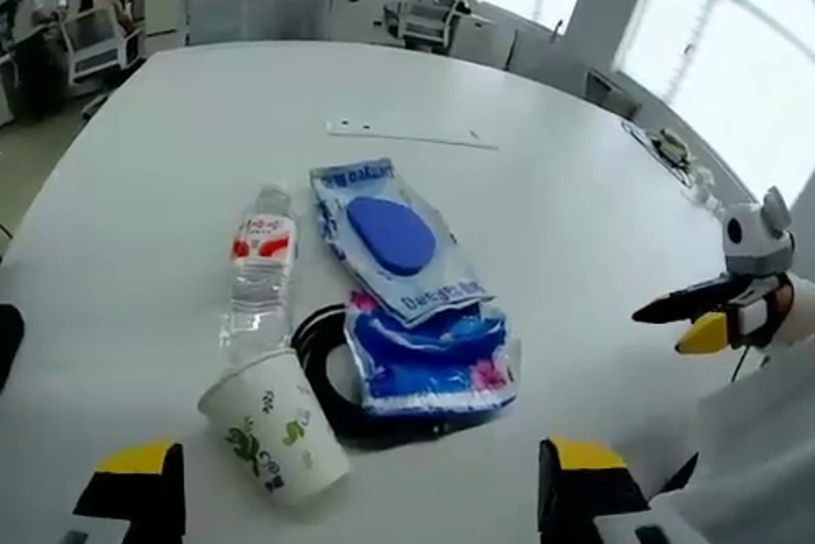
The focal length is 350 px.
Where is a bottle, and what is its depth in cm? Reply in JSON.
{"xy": [255, 329], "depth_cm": 23.7}
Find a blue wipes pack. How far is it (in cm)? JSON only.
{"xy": [382, 230], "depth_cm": 32.8}
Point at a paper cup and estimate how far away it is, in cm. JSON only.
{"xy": [262, 405], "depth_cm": 17.5}
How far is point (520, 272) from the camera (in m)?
0.357
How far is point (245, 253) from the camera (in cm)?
24.3
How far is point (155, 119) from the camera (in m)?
0.446
